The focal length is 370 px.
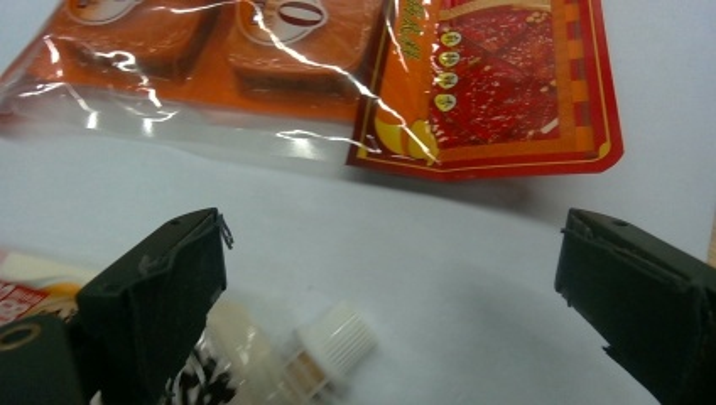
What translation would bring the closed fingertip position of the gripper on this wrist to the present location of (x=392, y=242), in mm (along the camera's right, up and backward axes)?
(4, -8, -20)

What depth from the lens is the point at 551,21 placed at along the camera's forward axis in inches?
5.67

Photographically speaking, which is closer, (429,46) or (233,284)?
(233,284)

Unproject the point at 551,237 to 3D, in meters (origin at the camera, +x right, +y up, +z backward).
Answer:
(0.069, -0.013, -0.130)

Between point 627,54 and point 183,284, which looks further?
point 627,54

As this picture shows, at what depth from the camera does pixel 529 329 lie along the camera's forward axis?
0.387ft

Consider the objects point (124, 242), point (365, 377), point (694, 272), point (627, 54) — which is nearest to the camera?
point (694, 272)

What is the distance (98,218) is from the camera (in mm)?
145

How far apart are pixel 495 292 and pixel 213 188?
0.112 metres

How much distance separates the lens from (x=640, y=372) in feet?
0.225

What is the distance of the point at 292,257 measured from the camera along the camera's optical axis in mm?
132

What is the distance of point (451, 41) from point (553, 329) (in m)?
0.119

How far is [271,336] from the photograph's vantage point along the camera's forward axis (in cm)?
12.1

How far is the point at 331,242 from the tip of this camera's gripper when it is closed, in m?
0.029

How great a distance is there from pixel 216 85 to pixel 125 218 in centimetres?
6.6

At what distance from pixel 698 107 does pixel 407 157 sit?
123 mm

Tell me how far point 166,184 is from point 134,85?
0.169 feet

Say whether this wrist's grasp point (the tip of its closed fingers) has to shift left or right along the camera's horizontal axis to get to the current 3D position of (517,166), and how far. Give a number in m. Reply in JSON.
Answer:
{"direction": "right", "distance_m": 0.044}

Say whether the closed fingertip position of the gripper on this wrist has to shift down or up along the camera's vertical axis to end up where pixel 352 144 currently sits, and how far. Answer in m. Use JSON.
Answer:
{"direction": "up", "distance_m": 0.028}

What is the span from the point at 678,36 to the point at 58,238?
0.277 metres

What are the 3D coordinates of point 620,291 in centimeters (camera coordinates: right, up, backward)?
(5.2, -1.7, -7.1)

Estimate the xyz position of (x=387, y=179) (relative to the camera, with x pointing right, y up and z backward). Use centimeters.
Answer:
(1.2, 0.9, -14.3)

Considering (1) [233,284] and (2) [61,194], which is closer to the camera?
(1) [233,284]

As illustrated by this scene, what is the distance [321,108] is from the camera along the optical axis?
0.151 metres

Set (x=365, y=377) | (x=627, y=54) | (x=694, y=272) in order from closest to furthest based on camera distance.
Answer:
(x=694, y=272) < (x=365, y=377) < (x=627, y=54)

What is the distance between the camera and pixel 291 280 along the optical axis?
5.08 inches

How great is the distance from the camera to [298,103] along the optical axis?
6.04 inches
